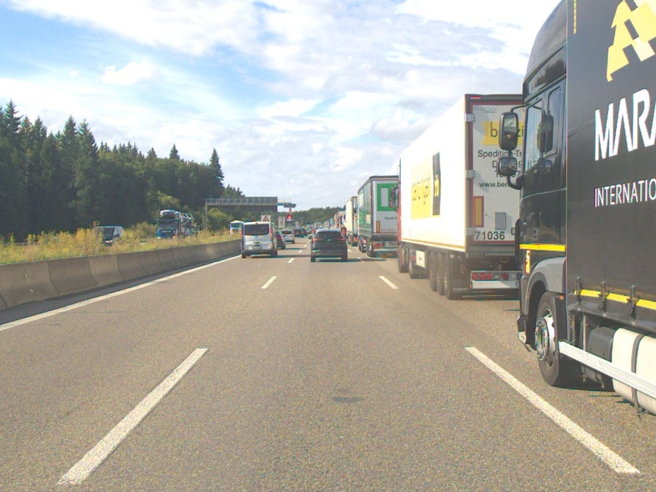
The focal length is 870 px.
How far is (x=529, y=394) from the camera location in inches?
318

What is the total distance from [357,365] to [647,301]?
430 centimetres

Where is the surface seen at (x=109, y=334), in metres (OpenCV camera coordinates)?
(-3.22, 1.24, 12.87)

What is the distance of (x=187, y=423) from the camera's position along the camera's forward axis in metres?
6.95

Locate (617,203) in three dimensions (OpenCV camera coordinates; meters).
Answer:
(2.19, -0.31, 6.51)

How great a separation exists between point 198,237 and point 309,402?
134ft

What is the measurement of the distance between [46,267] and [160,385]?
43.3ft

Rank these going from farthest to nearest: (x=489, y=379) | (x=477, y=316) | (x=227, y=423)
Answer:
(x=477, y=316) > (x=489, y=379) > (x=227, y=423)

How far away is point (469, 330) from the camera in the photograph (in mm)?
13089

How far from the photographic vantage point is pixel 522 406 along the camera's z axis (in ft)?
25.2

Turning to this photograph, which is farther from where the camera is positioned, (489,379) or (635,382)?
(489,379)

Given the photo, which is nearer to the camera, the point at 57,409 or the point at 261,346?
the point at 57,409

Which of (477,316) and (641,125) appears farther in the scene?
(477,316)

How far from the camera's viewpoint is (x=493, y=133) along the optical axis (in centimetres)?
1640

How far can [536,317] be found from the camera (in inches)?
372

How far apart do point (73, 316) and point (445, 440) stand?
10751 millimetres

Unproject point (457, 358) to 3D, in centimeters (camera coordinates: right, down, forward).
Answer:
(155, 129, 1039)

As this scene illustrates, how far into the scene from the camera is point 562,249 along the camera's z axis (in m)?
8.13

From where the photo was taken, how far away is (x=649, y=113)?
19.6 ft

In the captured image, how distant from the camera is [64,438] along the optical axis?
21.0 feet

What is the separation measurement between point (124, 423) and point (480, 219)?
1073 centimetres

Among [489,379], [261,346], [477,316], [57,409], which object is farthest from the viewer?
[477,316]

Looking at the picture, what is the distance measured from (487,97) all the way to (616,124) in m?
9.99
